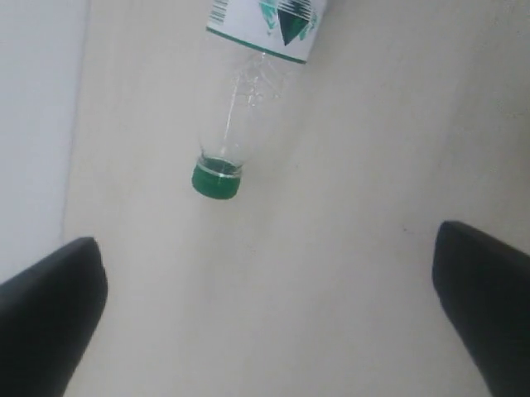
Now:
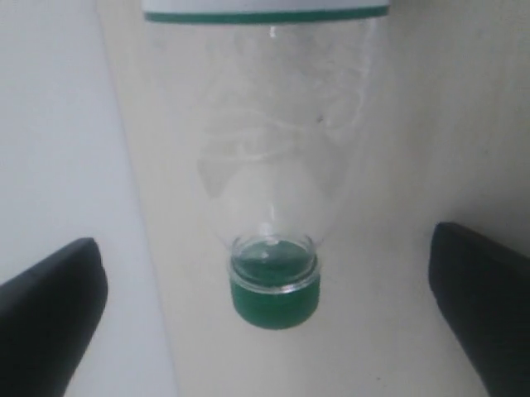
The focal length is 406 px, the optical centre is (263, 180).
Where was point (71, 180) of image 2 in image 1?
[32, 106]
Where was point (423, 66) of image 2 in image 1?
[313, 96]
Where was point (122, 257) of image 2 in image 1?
[49, 180]
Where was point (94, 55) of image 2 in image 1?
[80, 16]
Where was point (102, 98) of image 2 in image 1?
[75, 49]
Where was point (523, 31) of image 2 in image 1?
[351, 93]
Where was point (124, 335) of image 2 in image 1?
[29, 246]
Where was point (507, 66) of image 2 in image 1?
[343, 105]
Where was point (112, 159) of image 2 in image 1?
[66, 98]
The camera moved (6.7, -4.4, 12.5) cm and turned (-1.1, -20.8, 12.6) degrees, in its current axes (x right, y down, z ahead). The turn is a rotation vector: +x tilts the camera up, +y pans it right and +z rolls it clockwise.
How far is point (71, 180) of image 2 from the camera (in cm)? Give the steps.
In image 1: (32, 106)
Lens distortion: small
Corrected for the turn = (32, 106) rotated by (1.1, 20.8, -12.6) degrees = (189, 139)
Disparity in x = 189 - 71 = 118 px
Pixels from centre = 189 - 263 = -74 px
Depth = (focal length * move right - pixels from centre * move ahead) / disparity = (406 * 6.7 - (-74) * 12.5) / 118 = (2720.2 - (-925)) / 118 = 3645.2 / 118 = 30.9 cm
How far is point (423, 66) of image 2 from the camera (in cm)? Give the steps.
In image 1: (313, 96)
Lens distortion: small
Corrected for the turn = (313, 96) rotated by (1.1, 20.8, -12.6) degrees = (452, 50)
Disparity in x = 452 - 423 = 29 px
Pixels from centre = 452 - 263 = 189 px
Depth = (focal length * move right - pixels from centre * move ahead) / disparity = (406 * 6.7 - 189 * 12.5) / 29 = (2720.2 - 2362.5) / 29 = 357.7 / 29 = 12.3 cm
